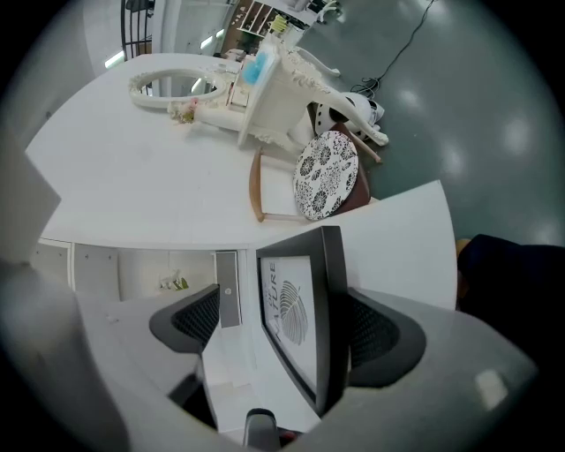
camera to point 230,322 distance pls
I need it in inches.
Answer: 13.5 in
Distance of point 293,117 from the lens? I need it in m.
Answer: 0.516 m
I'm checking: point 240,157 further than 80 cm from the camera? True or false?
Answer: false
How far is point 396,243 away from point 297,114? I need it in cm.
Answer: 66.7 cm
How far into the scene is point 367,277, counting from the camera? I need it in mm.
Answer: 81 mm
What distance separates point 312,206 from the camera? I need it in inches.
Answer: 22.7 in
